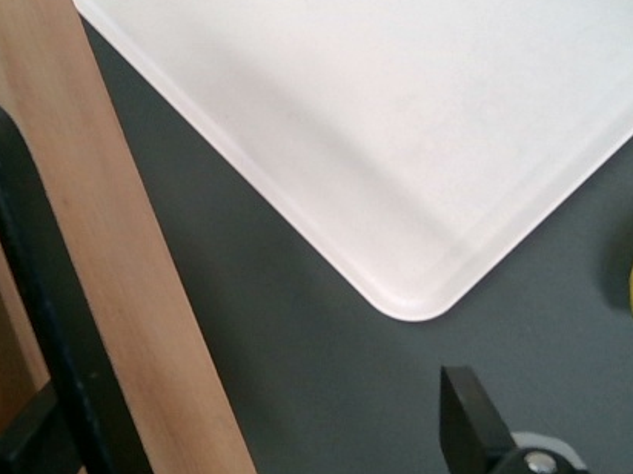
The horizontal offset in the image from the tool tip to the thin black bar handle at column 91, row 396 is 3.0 cm left.
